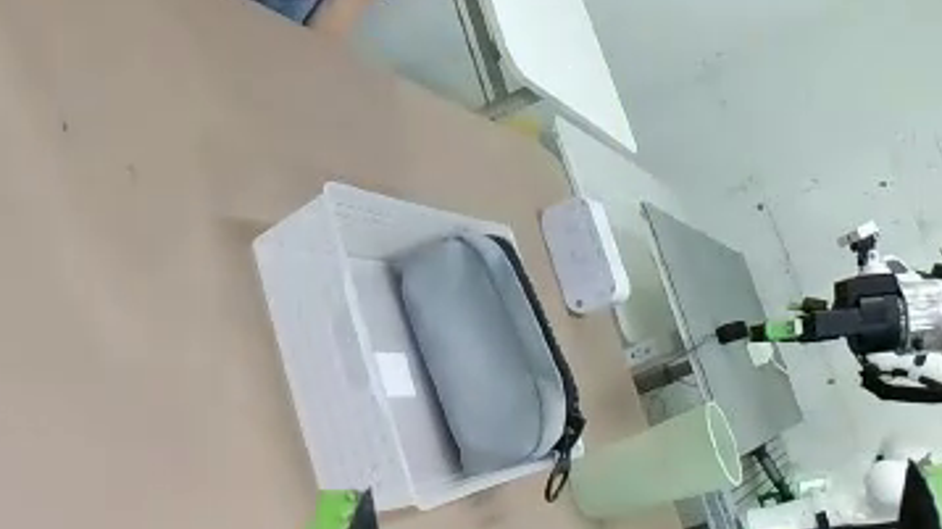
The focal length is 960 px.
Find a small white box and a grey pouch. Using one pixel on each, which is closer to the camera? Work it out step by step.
Small white box: pixel (372, 419), depth ≈ 55.3 cm
Grey pouch: pixel (490, 351), depth ≈ 69.6 cm
Compare the depths: 55.3 < 69.6
Closer to the camera: small white box
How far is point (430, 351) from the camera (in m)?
0.701
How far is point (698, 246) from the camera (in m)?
2.252
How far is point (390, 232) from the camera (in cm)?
71.0
